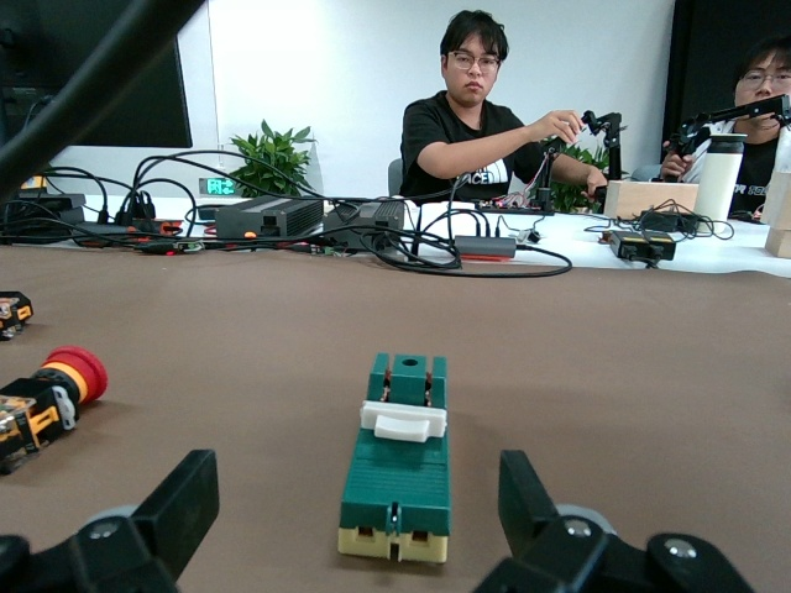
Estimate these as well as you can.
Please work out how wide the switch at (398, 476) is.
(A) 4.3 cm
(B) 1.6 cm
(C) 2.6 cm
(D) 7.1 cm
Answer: (A)
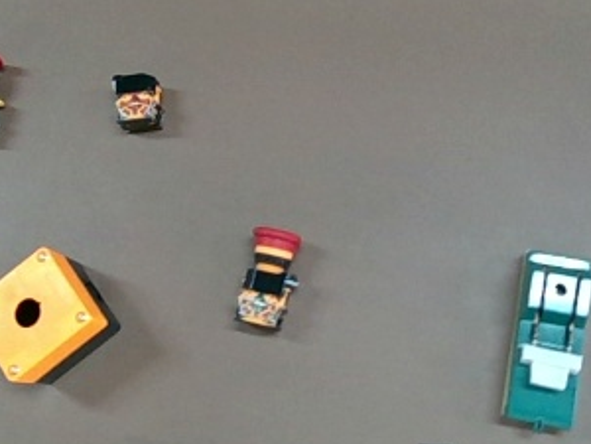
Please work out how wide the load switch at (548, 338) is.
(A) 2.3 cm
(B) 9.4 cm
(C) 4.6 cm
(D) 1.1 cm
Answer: (C)
